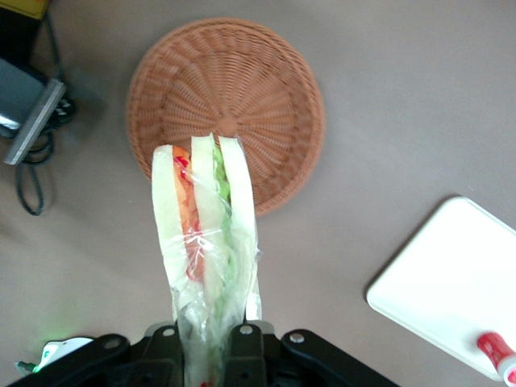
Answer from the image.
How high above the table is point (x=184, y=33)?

2.2 in

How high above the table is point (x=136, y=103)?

2.0 in

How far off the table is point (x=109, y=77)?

0.0 in

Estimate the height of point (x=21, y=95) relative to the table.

2.4 in

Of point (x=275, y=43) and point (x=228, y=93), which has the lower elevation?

Point (x=228, y=93)

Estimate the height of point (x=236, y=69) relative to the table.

0.6 in

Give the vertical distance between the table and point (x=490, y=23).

0.0 in

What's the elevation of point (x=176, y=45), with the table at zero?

1.9 in

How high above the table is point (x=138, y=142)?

2.0 in

